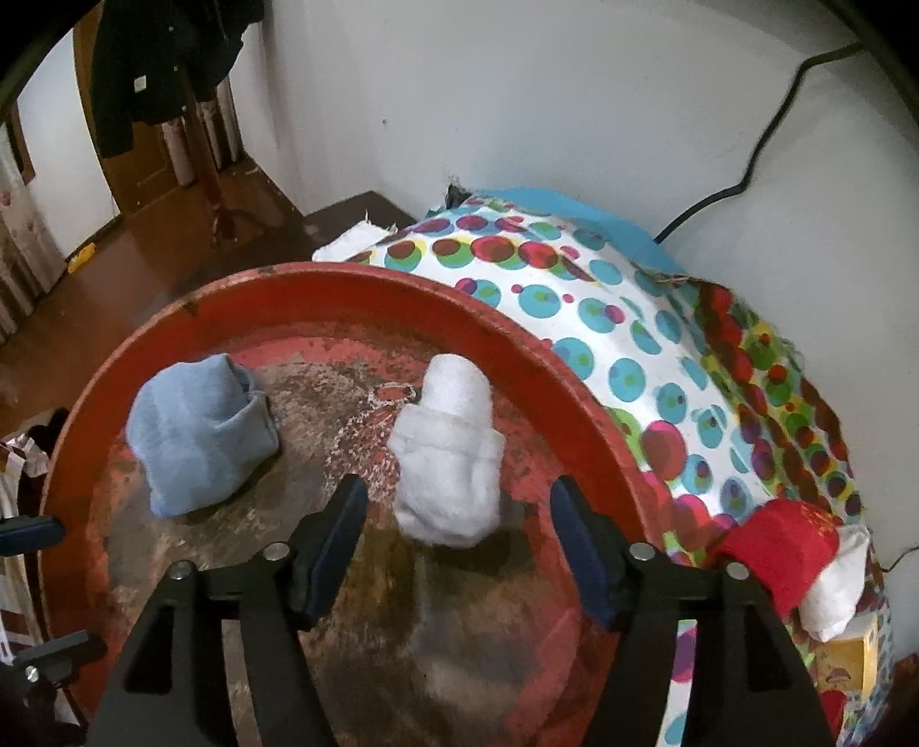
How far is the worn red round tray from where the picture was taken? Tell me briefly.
That's 15.4 cm.
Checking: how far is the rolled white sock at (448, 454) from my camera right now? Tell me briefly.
Close to 12.2 cm.
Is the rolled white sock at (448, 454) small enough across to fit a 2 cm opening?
No.
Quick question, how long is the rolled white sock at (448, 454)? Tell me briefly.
around 7.4 cm
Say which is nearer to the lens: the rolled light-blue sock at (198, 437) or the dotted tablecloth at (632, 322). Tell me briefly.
It's the rolled light-blue sock.
